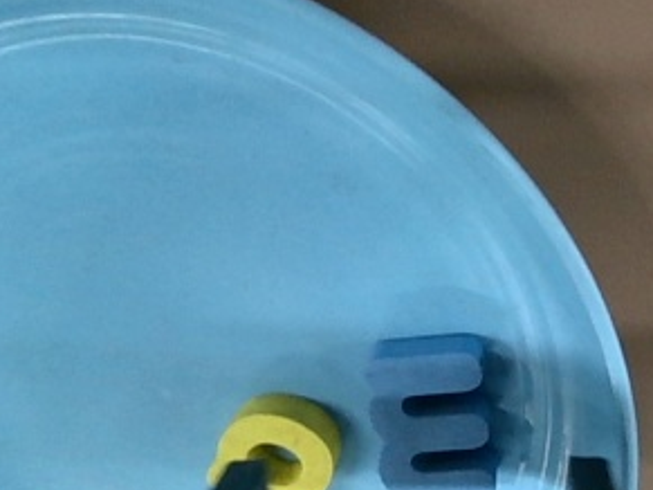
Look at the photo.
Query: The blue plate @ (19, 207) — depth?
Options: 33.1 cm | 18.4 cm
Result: 18.4 cm
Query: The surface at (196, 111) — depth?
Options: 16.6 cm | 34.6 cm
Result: 16.6 cm
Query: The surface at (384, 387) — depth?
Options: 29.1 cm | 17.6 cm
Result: 17.6 cm
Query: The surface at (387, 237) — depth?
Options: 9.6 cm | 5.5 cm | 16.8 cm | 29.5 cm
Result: 16.8 cm
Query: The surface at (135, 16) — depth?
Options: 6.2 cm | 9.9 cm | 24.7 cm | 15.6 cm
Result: 15.6 cm
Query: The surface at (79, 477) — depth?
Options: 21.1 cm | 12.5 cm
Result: 21.1 cm
